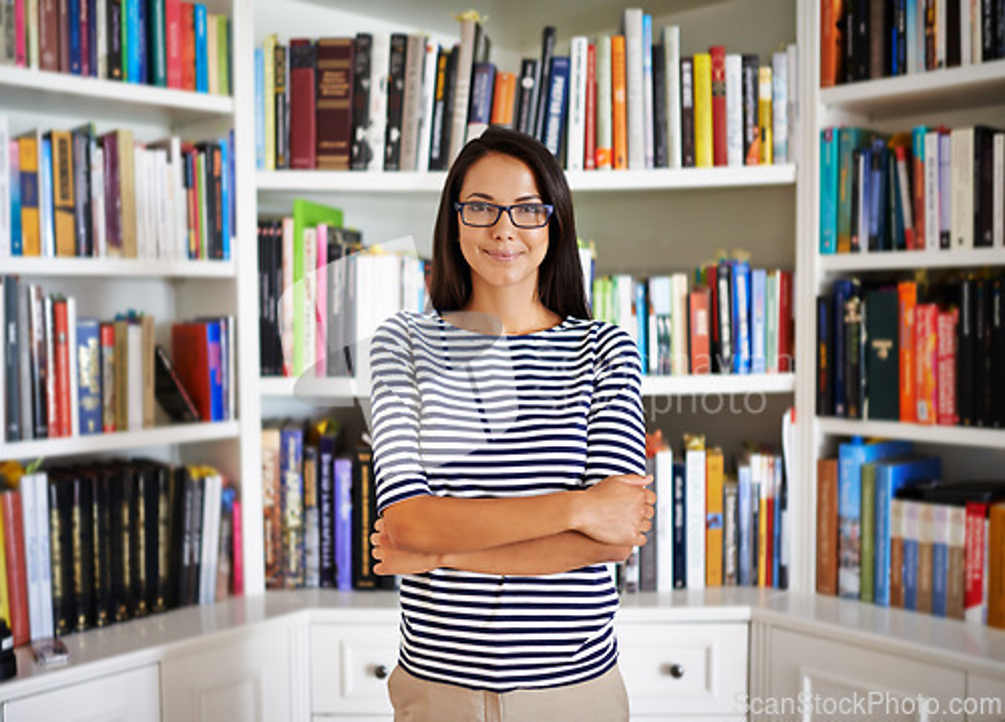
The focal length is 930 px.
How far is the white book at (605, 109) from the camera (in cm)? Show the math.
Edges: (605, 34), (603, 169)
Physical size ~ 28.9 cm
Apparent size = sqrt((605 - 603)**2 + (169 - 34)**2) = 135 px
Distance from the camera = focal length * physical size / apparent size = 930 * 28.9 / 135 = 199.1 cm
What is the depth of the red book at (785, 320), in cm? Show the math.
Edges: (786, 271), (785, 372)
Physical size ~ 21.9 cm
Apparent size = sqrt((786 - 785)**2 + (372 - 271)**2) = 101 px
Distance from the camera = focal length * physical size / apparent size = 930 * 21.9 / 101 = 201.7 cm
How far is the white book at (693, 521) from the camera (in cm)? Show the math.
Edges: (695, 435), (696, 590)
Physical size ~ 33.8 cm
Apparent size = sqrt((696 - 695)**2 + (590 - 435)**2) = 155 px
Distance from the camera = focal length * physical size / apparent size = 930 * 33.8 / 155 = 202.8 cm
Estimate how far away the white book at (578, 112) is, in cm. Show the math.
Edges: (579, 36), (574, 170)
Physical size ~ 28.7 cm
Apparent size = sqrt((579 - 574)**2 + (170 - 36)**2) = 134 px
Distance from the camera = focal length * physical size / apparent size = 930 * 28.7 / 134 = 199.2 cm
